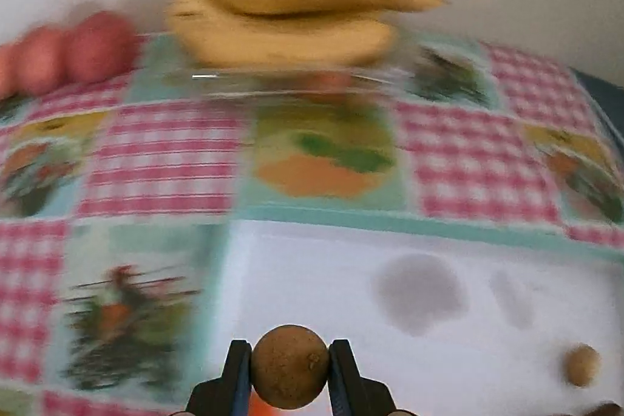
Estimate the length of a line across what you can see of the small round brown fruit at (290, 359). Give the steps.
Physical size ≈ 2.8 cm
Endpoints: (282, 408), (296, 324)
Size in pixels = sqrt((296 - 282)^2 + (408 - 324)^2) = 85 px
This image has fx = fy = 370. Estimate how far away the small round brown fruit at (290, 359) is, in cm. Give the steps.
Depth = focal length * physical size / size in pixels = 370 * 2.8 / 85 = 12.2 cm
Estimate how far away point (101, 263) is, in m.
0.237
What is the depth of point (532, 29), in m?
0.308
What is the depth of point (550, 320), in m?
0.203
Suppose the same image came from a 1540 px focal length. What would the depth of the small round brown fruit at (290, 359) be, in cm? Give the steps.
Depth = focal length * physical size / size in pixels = 1540 * 2.8 / 85 = 50.7 cm
